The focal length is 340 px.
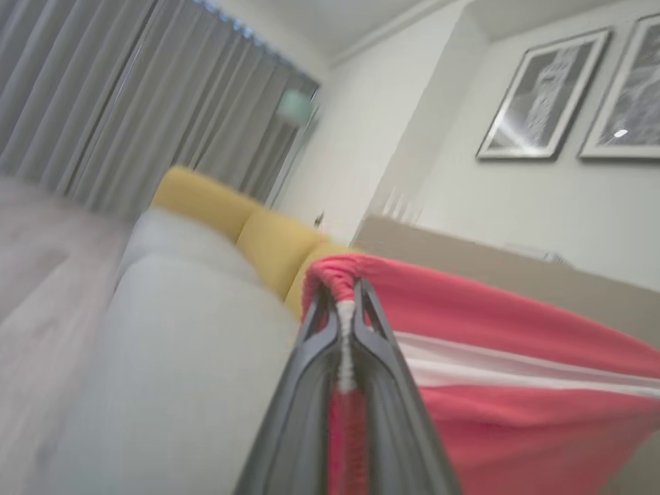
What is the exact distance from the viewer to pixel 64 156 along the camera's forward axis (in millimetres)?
2765

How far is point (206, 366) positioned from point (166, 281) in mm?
440

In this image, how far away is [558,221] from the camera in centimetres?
122.6

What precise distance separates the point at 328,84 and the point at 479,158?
85.64 inches

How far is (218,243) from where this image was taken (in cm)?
192.3

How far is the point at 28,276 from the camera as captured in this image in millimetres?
1318

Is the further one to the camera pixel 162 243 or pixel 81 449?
pixel 162 243

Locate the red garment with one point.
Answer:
(522,385)

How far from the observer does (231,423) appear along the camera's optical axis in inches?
18.39

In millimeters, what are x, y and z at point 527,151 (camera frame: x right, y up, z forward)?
(864, 421, 1441)

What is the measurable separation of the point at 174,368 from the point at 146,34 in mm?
3283

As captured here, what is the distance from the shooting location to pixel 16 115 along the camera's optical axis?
258.9 centimetres

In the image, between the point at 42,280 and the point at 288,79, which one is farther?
the point at 288,79

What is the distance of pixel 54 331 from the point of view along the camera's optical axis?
107.0cm

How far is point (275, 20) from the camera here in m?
3.189

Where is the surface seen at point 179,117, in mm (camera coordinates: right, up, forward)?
(-1343, 1161, 3073)

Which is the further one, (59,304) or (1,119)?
(1,119)

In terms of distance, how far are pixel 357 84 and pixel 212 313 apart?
8.001 ft
